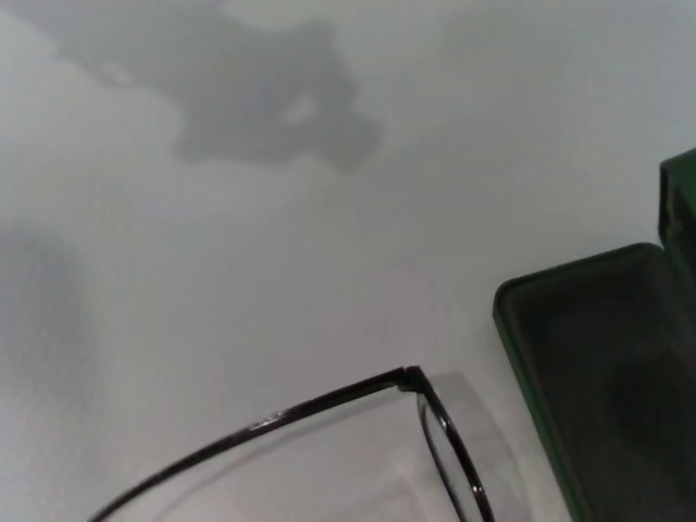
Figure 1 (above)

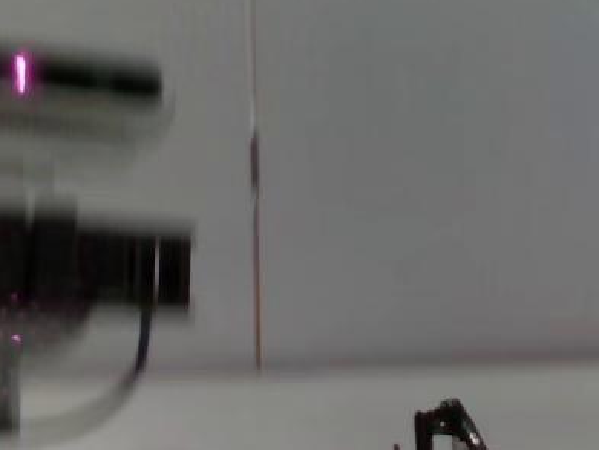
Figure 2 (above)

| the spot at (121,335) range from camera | 78.5 cm |
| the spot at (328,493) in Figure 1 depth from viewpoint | 21.8 cm |
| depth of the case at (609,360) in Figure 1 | 22.0 cm |
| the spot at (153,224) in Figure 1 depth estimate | 26.6 cm |
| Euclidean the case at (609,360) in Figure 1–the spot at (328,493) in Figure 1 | 10.3 cm |
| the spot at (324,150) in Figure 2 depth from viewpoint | 74.9 cm |
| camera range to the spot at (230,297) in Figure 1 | 24.9 cm |
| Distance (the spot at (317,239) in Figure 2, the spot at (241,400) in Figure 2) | 14.6 cm |
